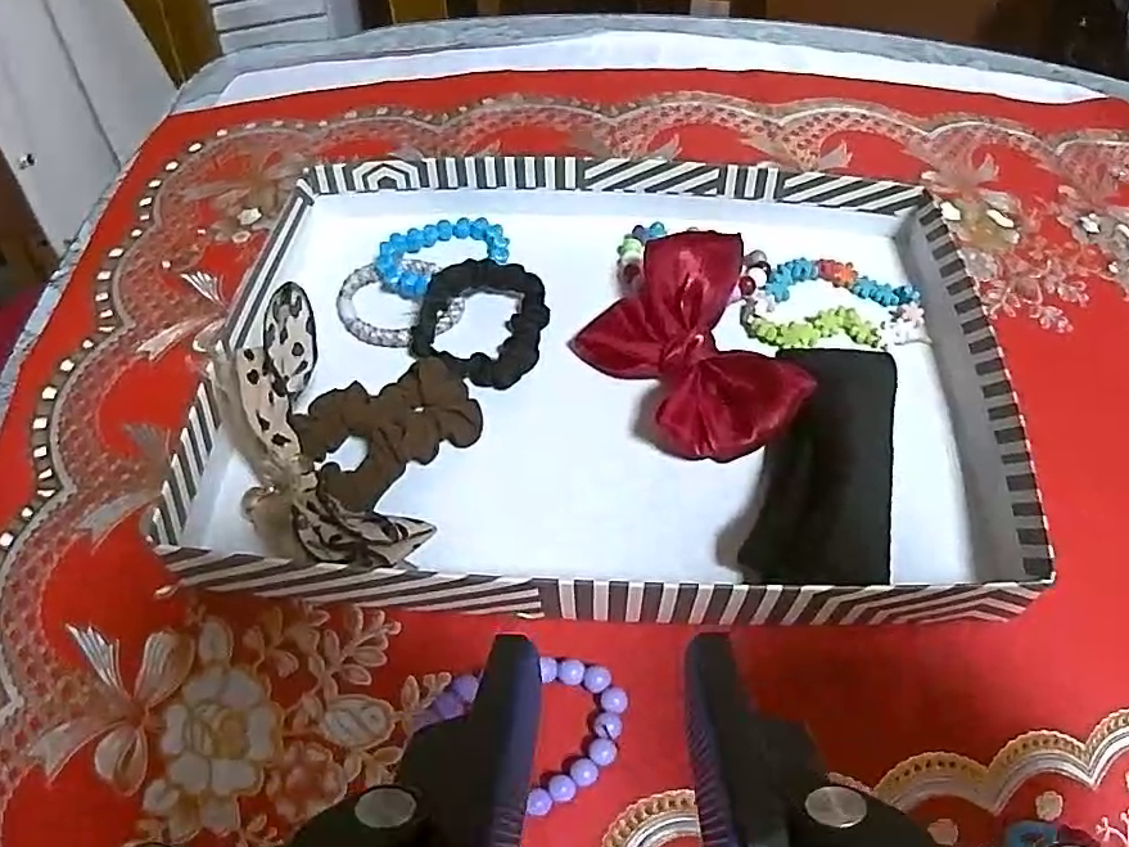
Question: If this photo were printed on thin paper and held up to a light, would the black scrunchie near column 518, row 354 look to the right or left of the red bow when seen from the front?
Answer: left

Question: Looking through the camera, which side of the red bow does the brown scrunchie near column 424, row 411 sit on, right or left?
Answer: left

